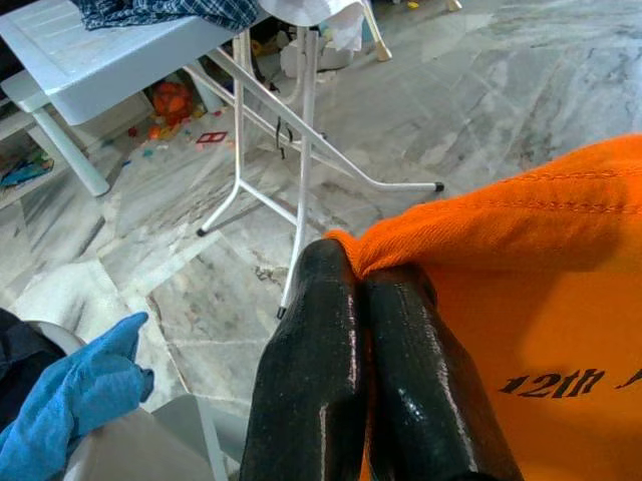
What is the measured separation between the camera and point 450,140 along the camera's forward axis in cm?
126.7

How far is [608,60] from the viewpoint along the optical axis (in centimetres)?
133.5

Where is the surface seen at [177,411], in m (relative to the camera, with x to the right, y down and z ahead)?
(-0.218, 0.252, 0.587)

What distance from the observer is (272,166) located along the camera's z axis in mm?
1416

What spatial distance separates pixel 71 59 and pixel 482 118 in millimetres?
1160

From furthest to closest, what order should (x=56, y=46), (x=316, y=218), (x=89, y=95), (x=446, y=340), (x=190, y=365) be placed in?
(x=316, y=218) → (x=190, y=365) → (x=56, y=46) → (x=89, y=95) → (x=446, y=340)

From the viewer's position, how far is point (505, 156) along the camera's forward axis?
45.71 inches

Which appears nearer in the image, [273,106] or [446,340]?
[446,340]

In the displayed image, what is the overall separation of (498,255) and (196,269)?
1183 millimetres

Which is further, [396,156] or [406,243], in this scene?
[396,156]

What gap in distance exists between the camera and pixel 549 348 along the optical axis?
11.6cm

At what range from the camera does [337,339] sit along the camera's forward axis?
61mm

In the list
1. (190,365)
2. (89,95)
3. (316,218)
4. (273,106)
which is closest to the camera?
(89,95)

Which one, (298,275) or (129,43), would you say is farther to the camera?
(129,43)

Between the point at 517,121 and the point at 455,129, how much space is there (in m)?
0.182

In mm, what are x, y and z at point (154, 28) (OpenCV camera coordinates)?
(-207, -254, 485)

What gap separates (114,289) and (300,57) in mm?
875

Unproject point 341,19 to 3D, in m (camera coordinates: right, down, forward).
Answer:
(0.021, -0.296, 0.543)

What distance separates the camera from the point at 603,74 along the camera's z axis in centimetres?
129.4

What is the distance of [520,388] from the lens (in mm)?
125

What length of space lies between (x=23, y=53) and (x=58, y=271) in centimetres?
97.0

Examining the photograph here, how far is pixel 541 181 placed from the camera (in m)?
0.077

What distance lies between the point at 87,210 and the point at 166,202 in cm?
35.9
